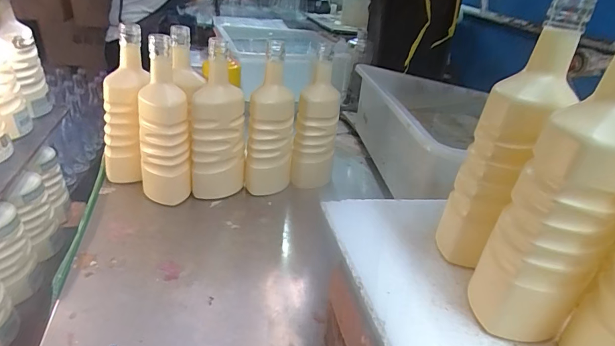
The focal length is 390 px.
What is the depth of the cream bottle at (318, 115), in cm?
68.3
